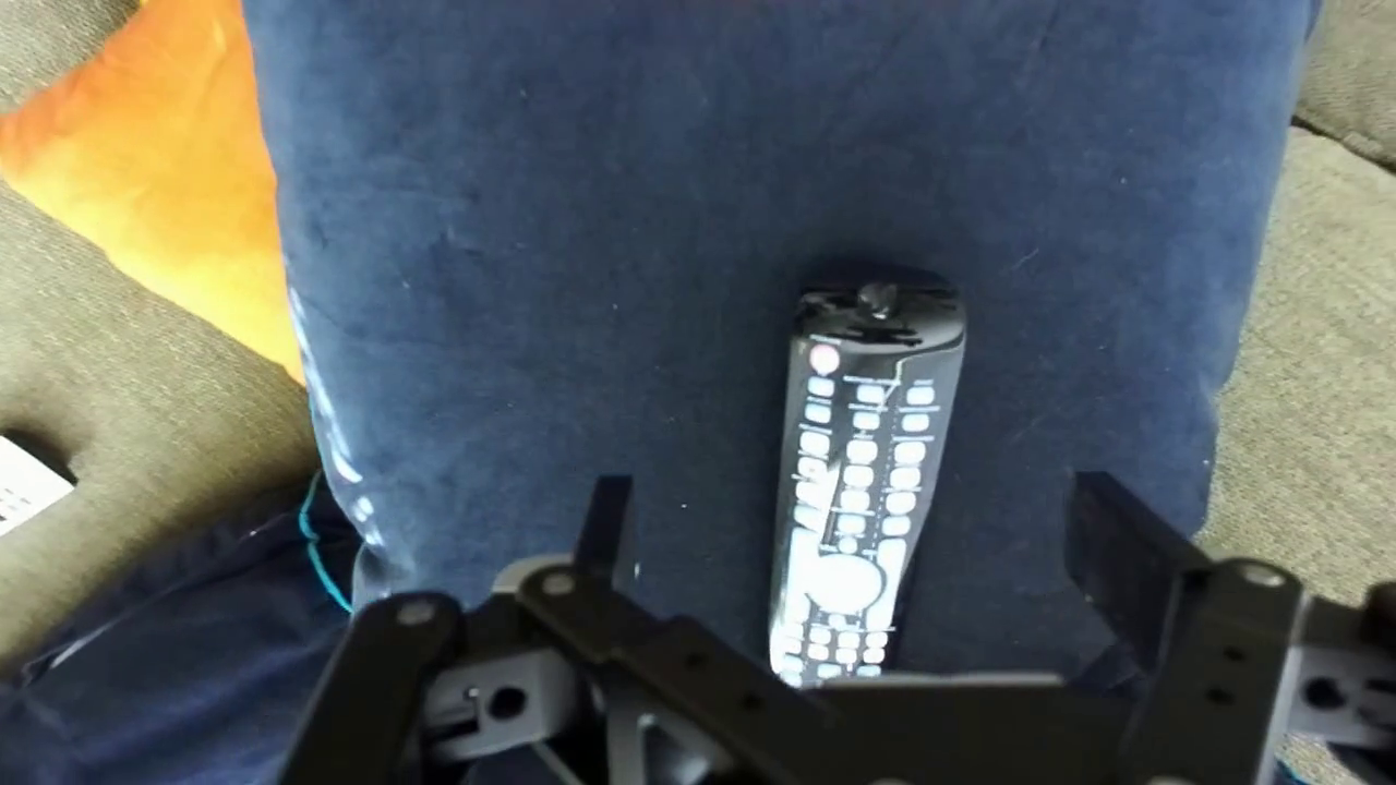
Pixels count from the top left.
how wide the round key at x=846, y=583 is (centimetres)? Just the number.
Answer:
2.3
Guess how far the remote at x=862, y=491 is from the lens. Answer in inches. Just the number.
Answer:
9.8
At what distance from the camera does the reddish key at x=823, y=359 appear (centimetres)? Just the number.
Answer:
22.9
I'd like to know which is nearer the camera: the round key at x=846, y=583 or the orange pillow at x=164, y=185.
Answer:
round key
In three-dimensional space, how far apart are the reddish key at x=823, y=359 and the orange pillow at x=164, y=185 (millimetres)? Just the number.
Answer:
304
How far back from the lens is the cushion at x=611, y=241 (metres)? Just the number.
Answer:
0.246
